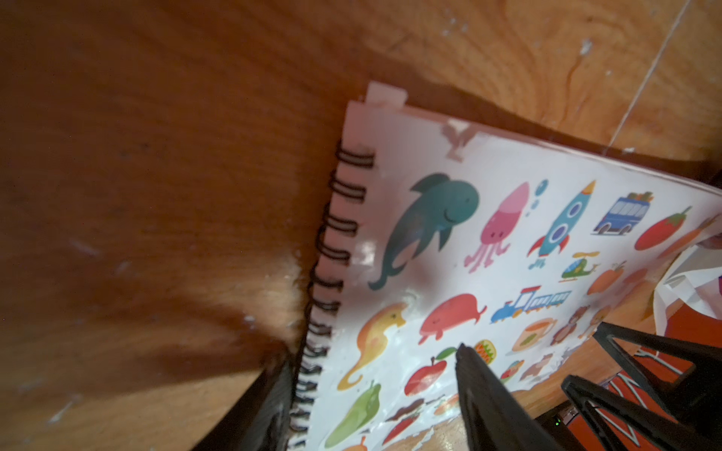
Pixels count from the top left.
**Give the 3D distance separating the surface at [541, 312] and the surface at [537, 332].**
The distance is about 2.8 centimeters.

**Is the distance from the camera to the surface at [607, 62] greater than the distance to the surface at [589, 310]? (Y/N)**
N

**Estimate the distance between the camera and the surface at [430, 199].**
Roughly 7.4 centimeters from the viewpoint.

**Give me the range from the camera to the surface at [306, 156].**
The surface at [306, 156] sits about 6.1 centimeters away.

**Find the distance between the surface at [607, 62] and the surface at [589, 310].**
Just about 19.5 centimeters.

